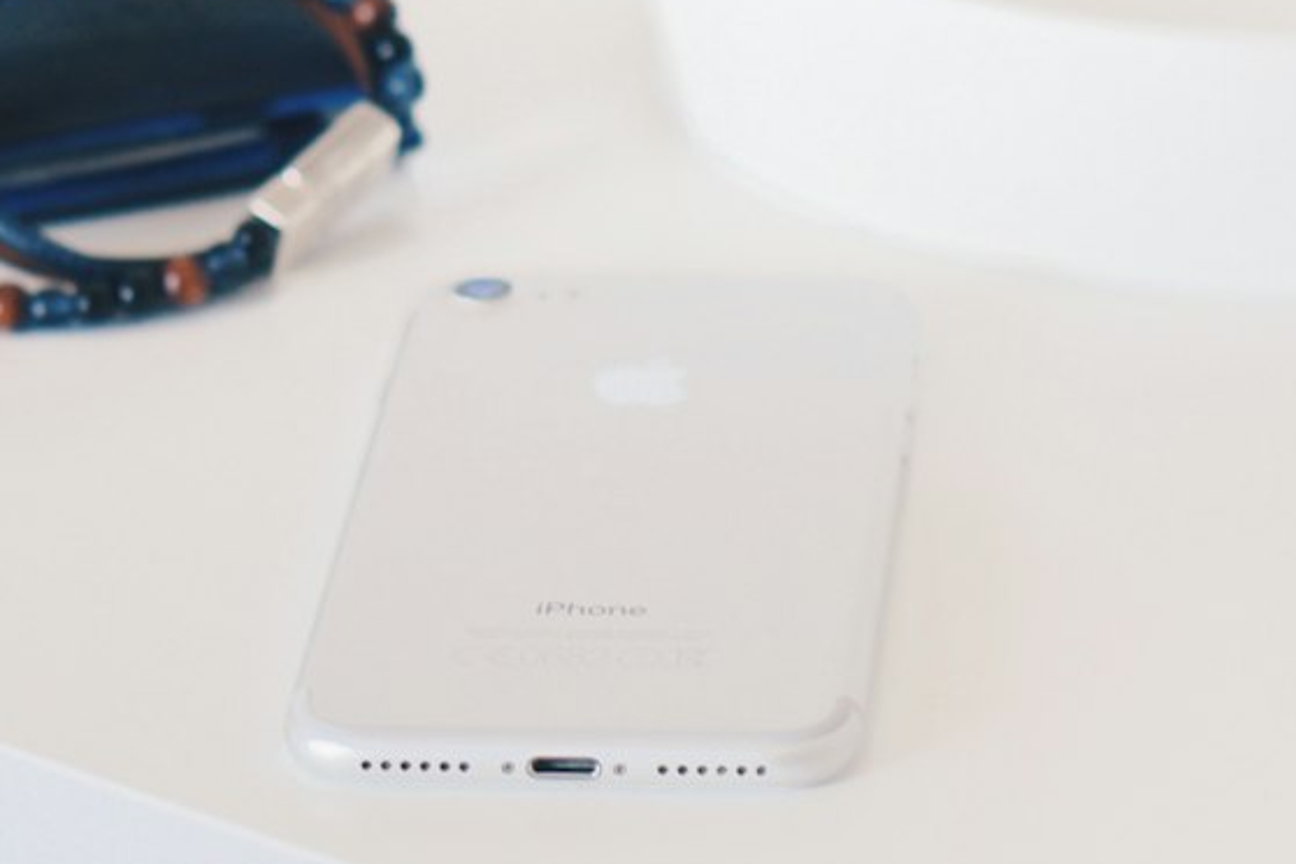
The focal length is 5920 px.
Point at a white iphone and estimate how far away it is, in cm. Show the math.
Location: (621, 535)
Edges: (291, 737), (913, 347)
Span in pixels = sqrt((913 - 291)^2 + (737 - 347)^2) = 734 px
Physical span ≈ 8.8 cm
Distance from the camera = focal length * physical span / span in pixels = 5920 * 8.8 / 734 = 71.0 cm
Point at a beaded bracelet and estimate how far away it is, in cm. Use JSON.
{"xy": [98, 284], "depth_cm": 76.7}
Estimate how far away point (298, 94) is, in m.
0.811
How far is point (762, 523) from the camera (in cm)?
70.9
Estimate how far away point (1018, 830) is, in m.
0.657
